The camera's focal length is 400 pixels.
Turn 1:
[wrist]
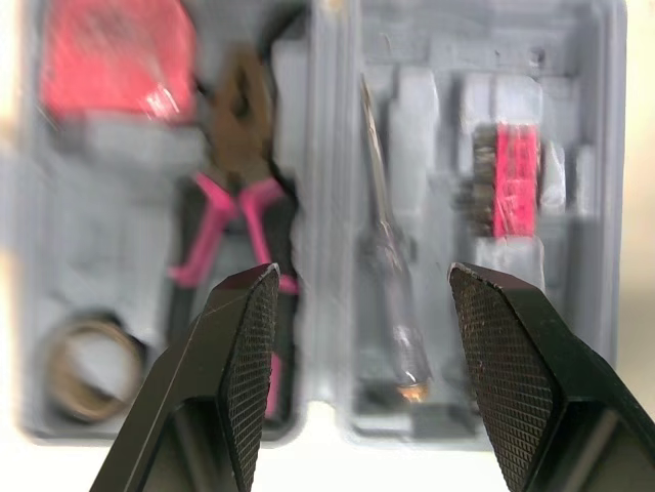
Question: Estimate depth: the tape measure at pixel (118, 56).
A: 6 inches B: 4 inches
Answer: A

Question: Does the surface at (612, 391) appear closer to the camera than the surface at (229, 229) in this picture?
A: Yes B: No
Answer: A

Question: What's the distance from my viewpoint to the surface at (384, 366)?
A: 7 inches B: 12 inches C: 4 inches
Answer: A

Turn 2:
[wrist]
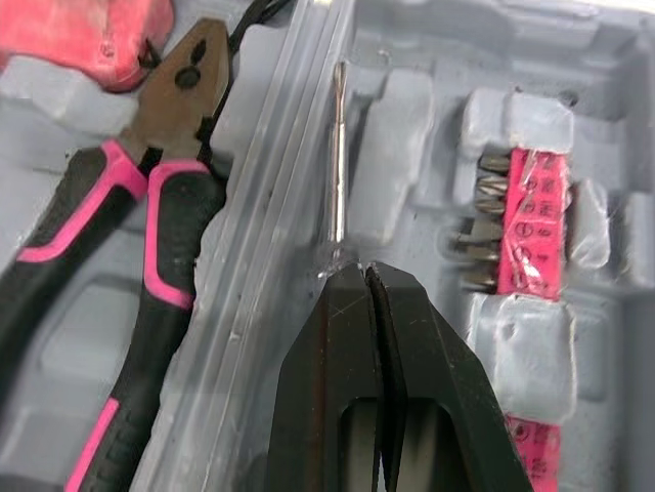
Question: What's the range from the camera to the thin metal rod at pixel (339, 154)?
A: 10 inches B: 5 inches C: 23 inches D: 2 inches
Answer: B

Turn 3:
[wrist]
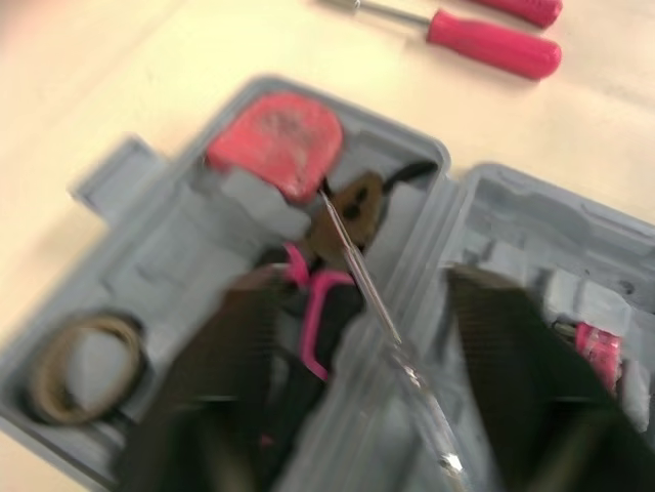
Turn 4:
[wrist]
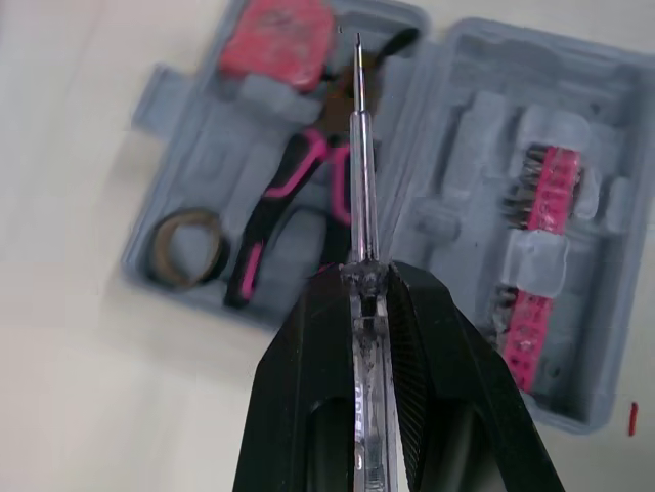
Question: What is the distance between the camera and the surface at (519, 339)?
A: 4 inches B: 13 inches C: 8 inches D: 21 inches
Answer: C

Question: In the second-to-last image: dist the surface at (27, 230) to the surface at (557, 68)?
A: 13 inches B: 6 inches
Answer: A

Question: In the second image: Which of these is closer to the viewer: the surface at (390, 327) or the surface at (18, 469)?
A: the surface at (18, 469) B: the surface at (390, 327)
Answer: B

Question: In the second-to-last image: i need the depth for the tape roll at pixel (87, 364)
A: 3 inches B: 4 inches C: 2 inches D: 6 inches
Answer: D

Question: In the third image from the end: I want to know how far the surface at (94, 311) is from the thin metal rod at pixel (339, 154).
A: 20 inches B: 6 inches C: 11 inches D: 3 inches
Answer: D

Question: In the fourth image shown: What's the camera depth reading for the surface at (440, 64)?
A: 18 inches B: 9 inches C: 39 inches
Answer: B

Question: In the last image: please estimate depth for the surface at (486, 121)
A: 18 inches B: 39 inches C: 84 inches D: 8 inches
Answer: D

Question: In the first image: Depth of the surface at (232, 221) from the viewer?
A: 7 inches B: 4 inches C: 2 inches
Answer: A

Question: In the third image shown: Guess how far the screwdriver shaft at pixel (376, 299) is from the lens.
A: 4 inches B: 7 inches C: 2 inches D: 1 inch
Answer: B

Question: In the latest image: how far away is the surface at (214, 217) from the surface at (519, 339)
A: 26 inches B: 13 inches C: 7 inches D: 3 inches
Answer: C

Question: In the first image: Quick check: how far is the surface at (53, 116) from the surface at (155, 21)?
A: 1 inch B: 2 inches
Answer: B

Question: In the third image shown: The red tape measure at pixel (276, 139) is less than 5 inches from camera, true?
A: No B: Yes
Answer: A

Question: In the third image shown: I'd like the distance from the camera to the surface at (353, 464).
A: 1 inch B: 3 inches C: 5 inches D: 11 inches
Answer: C

